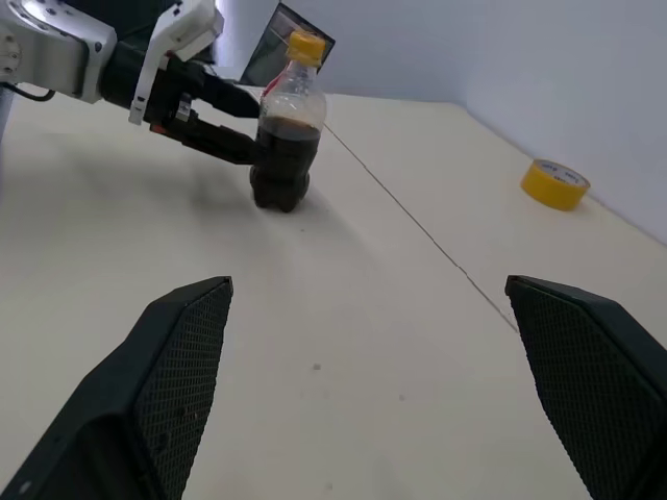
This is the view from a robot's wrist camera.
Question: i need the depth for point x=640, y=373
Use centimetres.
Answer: 6.1 cm

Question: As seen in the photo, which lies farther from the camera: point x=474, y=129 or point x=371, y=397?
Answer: Point x=474, y=129

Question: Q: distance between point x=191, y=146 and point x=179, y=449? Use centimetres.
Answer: 31.9 cm

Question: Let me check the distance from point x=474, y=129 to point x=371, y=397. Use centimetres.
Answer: 65.7 cm

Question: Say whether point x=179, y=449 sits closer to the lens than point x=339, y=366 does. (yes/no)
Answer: Yes

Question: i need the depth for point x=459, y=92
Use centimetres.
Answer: 83.8 cm

